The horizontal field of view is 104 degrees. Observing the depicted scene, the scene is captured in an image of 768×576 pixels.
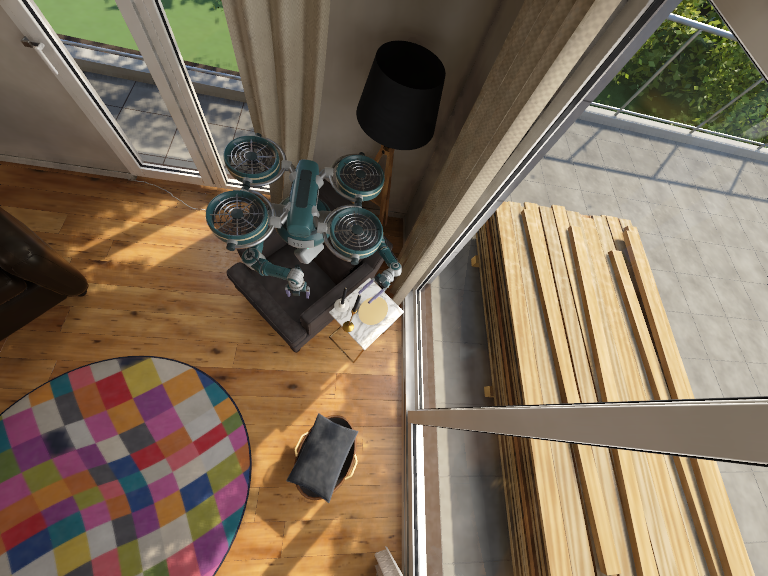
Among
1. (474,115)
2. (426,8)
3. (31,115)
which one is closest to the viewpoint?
(474,115)

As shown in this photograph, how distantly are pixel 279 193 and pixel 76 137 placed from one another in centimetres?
145.2

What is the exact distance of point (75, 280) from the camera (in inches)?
78.07

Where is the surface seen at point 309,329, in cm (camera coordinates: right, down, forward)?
(-48.3, 26.9, 195.8)

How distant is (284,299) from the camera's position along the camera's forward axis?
2.033 metres

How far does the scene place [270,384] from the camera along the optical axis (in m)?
2.198

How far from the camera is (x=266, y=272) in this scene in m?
1.307

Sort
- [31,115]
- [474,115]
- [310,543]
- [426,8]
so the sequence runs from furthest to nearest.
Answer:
[31,115] → [310,543] → [426,8] → [474,115]

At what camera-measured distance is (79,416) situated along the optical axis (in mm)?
1901

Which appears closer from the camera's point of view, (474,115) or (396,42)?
(474,115)

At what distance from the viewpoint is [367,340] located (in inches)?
72.34

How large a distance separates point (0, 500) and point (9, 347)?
89.7 cm

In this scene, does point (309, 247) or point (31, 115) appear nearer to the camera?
point (309, 247)

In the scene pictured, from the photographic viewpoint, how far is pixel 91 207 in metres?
2.415

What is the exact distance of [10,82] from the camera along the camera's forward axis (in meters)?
1.833

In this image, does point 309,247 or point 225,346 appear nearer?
point 309,247

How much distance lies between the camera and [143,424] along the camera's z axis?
195.1cm

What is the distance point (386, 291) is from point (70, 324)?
7.457 ft

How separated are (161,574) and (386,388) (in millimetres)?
1661

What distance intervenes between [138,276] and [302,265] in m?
1.295

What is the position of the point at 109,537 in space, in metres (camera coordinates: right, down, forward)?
(-1.568, 1.425, 1.724)

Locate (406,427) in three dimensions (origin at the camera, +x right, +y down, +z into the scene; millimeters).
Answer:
(163, 1013, 2193)

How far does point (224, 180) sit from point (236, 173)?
147.7cm
